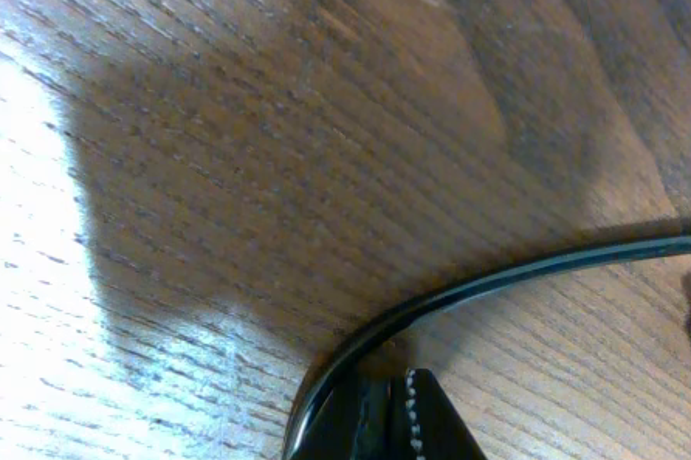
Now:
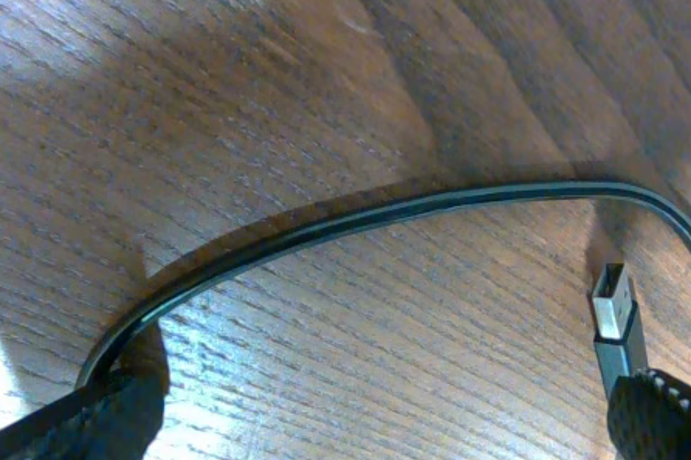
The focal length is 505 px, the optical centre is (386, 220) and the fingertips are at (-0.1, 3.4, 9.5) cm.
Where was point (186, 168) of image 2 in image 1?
[230, 160]
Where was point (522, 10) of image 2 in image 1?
out of view
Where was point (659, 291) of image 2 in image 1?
out of view
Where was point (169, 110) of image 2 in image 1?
[210, 94]
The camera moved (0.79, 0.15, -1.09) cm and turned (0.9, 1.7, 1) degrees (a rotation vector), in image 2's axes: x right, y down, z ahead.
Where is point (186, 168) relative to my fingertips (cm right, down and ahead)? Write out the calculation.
Same point in image 1: (230, 160)
Lens distortion: small
Corrected for the turn = (230, 160) rotated by (-0.9, -1.7, -1) degrees = (213, 170)
Disparity in x = 213 - 186 = 27 px
Pixels from centre = 213 - 386 = -173 px
Depth = (focal length * move right - pixels from centre * move ahead) / disparity = (505 * 0.79 - (-173) * (-1.09)) / 27 = (398.95 - 188.57) / 27 = 210.38 / 27 = 7.8 cm
Right of the camera = (x - centre x) * depth / focal length = (186 - 386) * 7.8 / 505 = -3.1 cm
Down from the camera = (y - centre y) * depth / focal length = (168 - 220) * 7.8 / 505 = -0.8 cm
From the fingertips = (right, down, depth) - fingertips = (-3.1, -0.8, 7.8) - (-0.1, 3.4, 9.5) = (-3.0, -4.2, -1.7) cm
If I closed now, would that point be between the fingertips? no
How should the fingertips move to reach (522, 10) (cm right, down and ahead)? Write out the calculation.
Same point in image 1: out of view, so can't triangulate
Depth by eye ≈ 8.6 cm
Right of the camera = (x - centre x) * depth / focal length = (522 - 386) * 8.6 / 505 = 2.3 cm
Down from the camera = (y - centre y) * depth / focal length = (10 - 220) * 8.6 / 505 = -3.6 cm
From the fingertips = (right, down, depth) - fingertips = (2.3, -3.6, 8.6) - (-0.1, 3.4, 9.5) = (2.4, -7.0, -0.9) cm
If I closed now, would that point be between the fingertips? no
